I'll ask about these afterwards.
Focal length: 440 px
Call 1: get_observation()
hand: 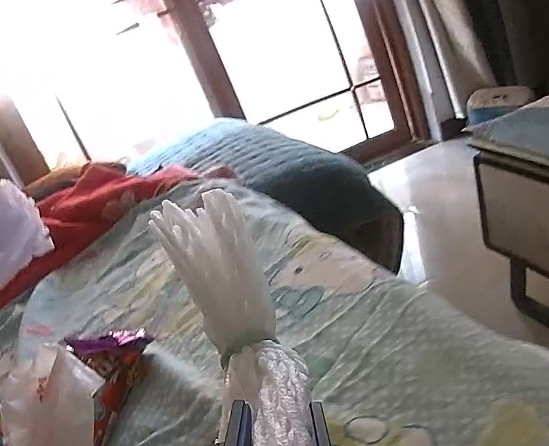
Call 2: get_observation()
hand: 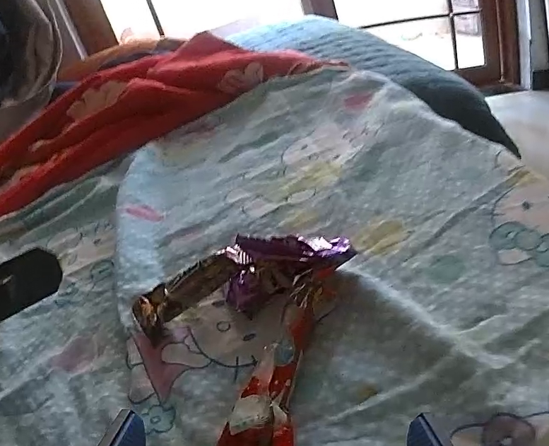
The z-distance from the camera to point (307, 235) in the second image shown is 270 millimeters.
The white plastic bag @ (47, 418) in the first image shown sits 185 millimeters from the camera.
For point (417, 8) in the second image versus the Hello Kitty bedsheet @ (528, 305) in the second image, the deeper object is point (417, 8) in the second image.
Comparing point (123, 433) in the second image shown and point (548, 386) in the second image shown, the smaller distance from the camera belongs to point (123, 433) in the second image shown.
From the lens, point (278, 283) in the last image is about 230 millimeters away.
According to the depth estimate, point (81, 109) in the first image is 1594 millimeters from the camera.
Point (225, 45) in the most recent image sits 569 millimeters from the camera.
